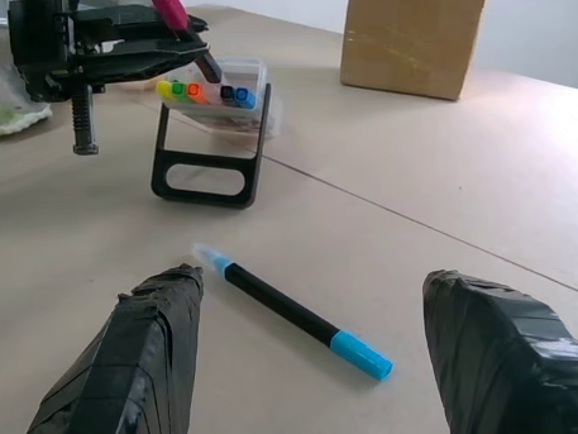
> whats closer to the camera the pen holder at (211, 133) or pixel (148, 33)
Pixel (148, 33)
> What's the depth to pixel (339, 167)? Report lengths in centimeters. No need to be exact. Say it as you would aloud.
Forty-one centimetres
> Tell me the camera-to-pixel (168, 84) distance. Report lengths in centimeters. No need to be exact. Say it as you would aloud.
Thirty-three centimetres
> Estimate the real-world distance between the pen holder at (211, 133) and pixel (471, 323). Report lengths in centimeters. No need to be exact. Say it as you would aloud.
Thirty-nine centimetres
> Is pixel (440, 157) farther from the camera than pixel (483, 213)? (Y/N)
Y
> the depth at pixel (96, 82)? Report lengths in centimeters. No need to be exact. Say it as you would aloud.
Twenty-eight centimetres
